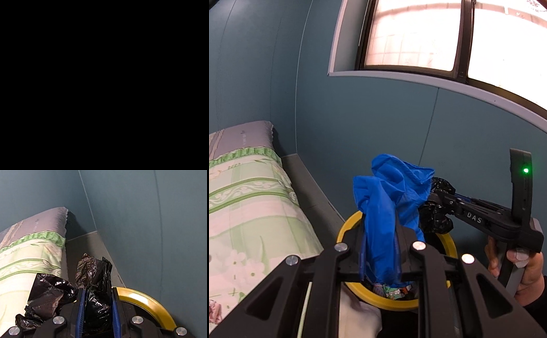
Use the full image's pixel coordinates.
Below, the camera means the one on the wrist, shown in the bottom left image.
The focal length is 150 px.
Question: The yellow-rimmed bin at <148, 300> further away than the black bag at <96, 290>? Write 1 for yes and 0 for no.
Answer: 1

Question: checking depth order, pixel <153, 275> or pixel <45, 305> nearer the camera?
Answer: pixel <45, 305>

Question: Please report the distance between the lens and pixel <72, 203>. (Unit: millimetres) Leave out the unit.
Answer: 1603

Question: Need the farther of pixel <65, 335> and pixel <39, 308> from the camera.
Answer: pixel <39, 308>

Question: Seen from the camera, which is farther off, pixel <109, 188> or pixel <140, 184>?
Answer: pixel <109, 188>

